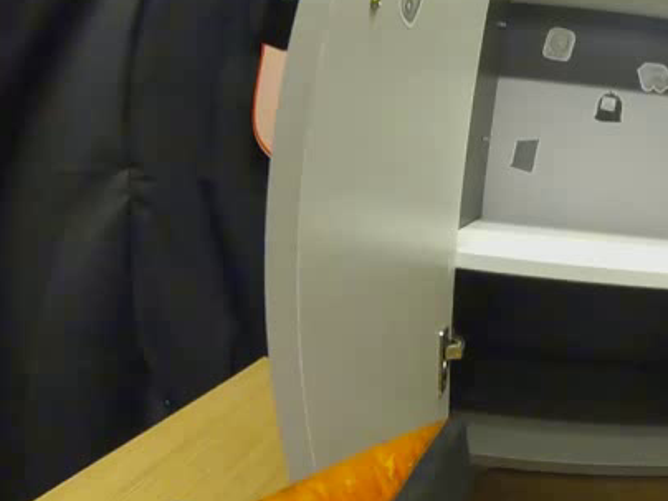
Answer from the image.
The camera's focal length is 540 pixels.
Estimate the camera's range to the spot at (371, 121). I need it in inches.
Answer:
9.3in
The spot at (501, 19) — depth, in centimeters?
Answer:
58.6cm
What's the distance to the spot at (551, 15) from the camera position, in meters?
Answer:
0.602m
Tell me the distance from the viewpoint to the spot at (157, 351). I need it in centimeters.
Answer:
107.3cm
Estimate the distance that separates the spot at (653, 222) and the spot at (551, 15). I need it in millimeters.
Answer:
359mm
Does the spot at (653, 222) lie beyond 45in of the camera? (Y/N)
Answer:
N
